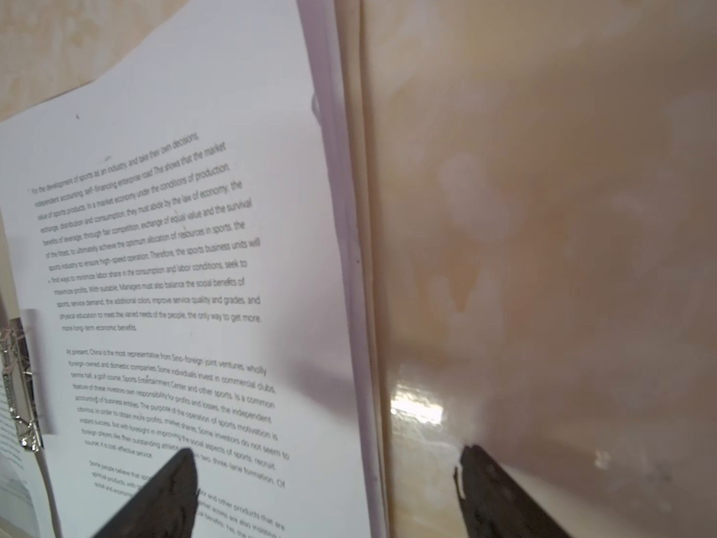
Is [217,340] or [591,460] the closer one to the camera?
[591,460]

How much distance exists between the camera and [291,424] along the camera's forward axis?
0.128 meters

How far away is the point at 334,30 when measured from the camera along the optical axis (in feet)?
0.328

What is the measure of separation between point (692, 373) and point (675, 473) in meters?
0.025

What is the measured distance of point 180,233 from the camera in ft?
0.433

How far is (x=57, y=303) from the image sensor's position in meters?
0.174

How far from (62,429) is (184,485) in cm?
19.3

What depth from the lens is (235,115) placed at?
0.114m

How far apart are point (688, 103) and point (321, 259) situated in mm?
95

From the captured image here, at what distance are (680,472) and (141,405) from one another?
0.207 metres

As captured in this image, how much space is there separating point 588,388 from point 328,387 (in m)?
0.078

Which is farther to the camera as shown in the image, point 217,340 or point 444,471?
point 217,340

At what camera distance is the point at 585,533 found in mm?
98

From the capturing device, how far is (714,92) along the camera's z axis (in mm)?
78

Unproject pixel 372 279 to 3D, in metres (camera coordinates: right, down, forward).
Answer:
(0.004, 0.003, 0.108)

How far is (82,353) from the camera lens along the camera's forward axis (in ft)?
0.562

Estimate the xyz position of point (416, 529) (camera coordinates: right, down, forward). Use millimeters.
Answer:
(20, 86, 115)

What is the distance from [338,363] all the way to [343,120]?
0.076 metres

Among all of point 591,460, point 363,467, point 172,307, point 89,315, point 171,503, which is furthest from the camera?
point 89,315

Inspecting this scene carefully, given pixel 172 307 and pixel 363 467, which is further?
pixel 172 307

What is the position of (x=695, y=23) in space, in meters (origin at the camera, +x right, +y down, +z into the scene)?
(0.070, -0.048, 0.078)

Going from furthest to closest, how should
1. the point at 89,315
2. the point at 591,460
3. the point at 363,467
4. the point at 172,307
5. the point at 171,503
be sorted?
1. the point at 89,315
2. the point at 172,307
3. the point at 363,467
4. the point at 591,460
5. the point at 171,503

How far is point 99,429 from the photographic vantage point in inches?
6.94
